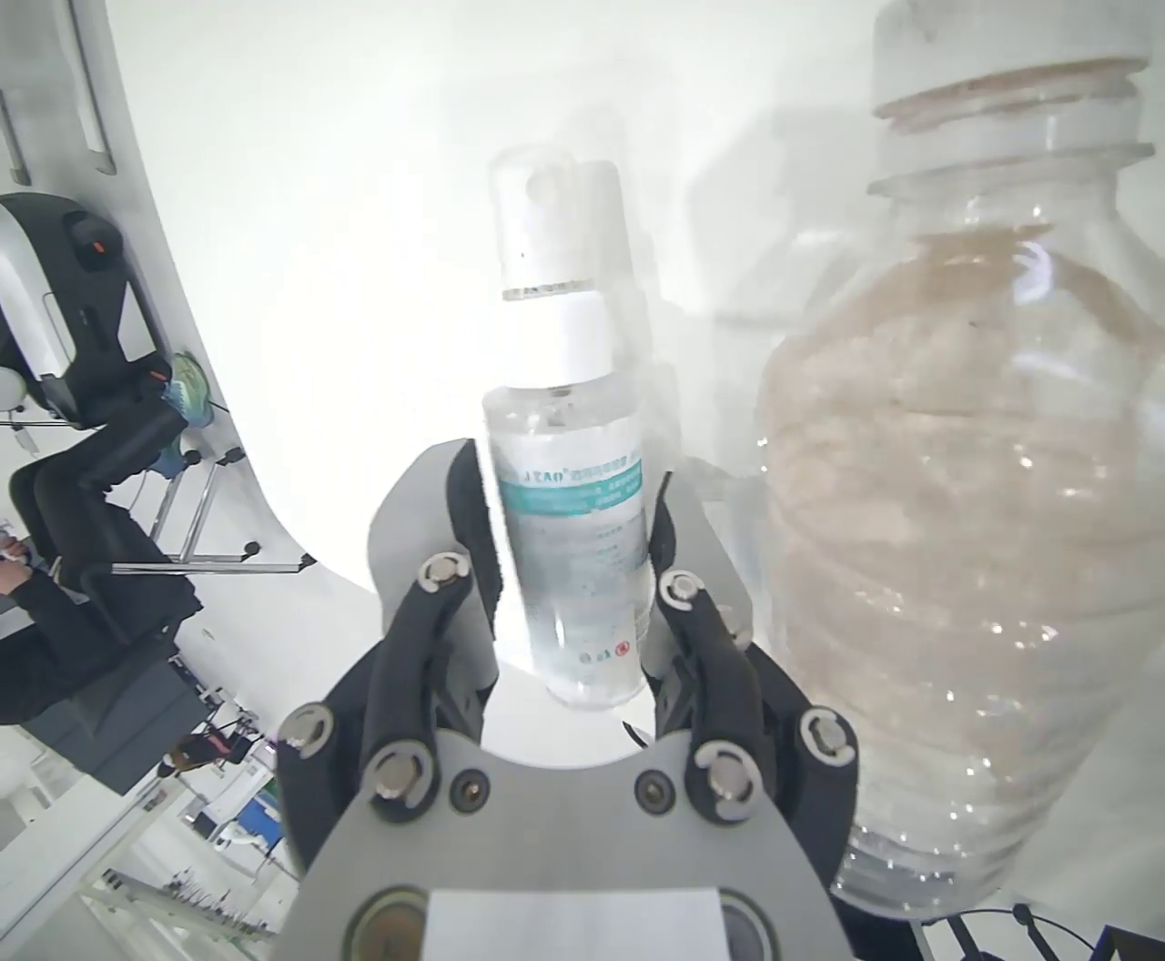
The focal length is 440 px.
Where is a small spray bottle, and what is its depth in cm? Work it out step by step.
Location: (564, 419)
Edges: (490, 440), (636, 415)
Apparent span = √((636 − 490)² + (440 − 415)²) = 148 px
True span ≈ 3.5 cm
Distance from the camera = focal length × true span / apparent span = 440 × 3.5 / 148 = 10.4 cm
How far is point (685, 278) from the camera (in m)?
0.102
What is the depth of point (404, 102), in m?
0.107
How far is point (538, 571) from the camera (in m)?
0.112
